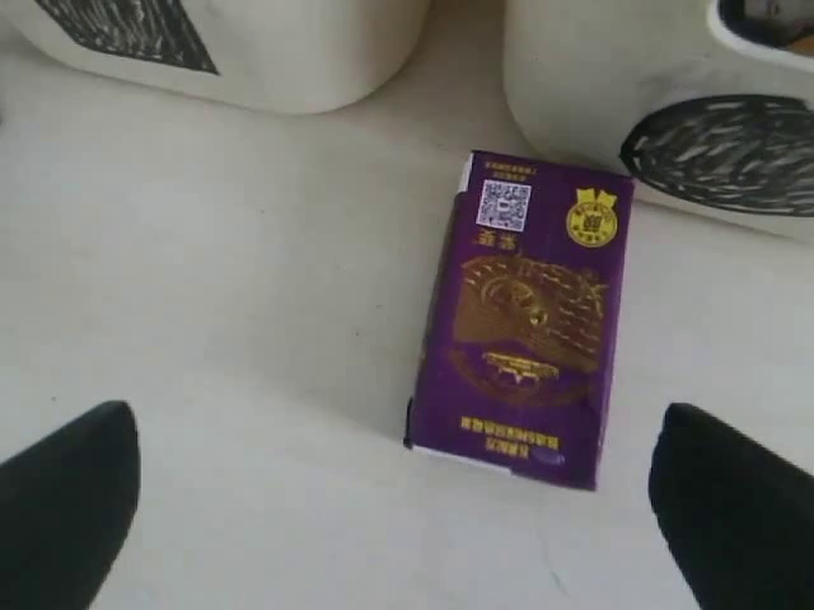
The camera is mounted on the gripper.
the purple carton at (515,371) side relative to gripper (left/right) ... right
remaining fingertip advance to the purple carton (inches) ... 2
